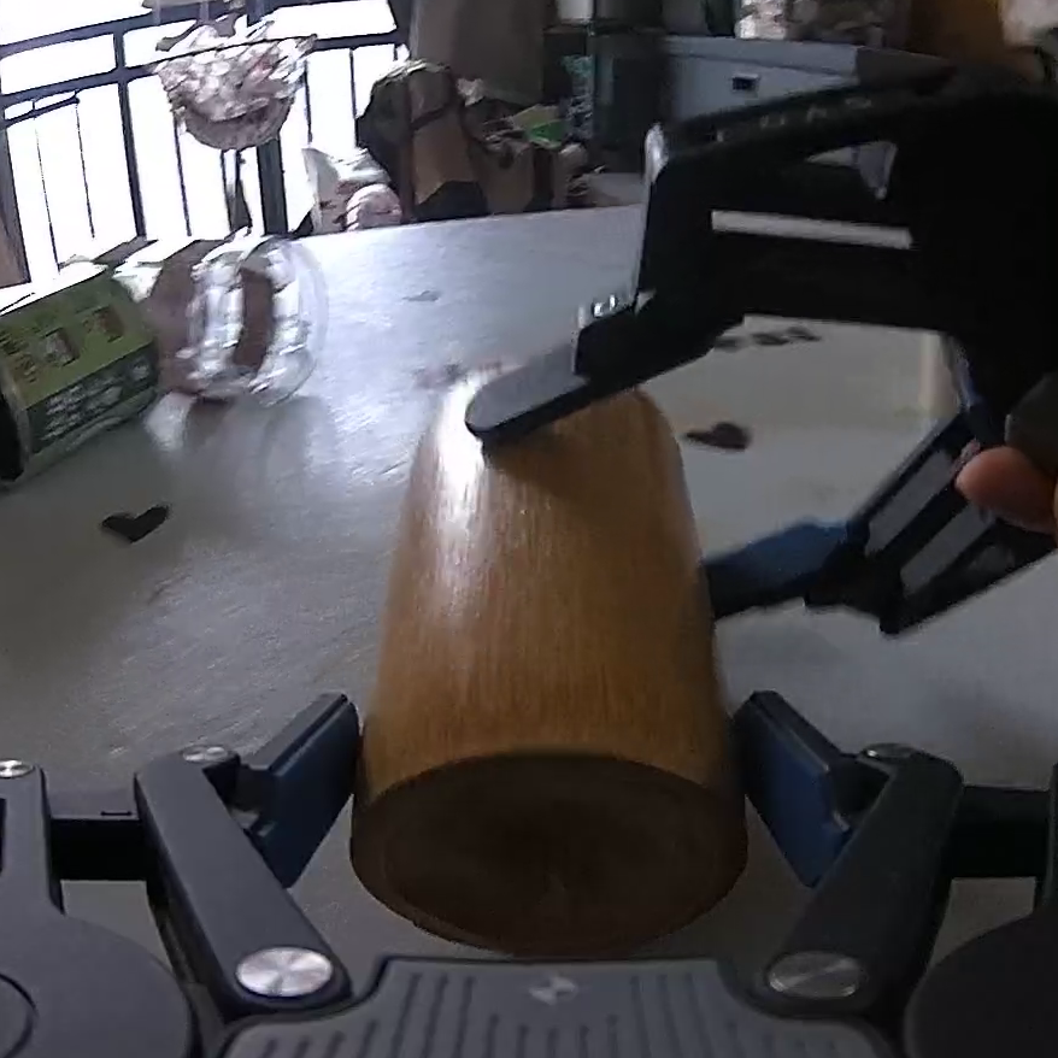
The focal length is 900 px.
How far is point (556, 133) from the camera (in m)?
2.128
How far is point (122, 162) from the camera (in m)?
2.269
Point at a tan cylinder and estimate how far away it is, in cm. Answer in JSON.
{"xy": [548, 794], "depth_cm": 11.2}
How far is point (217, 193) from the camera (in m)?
2.402
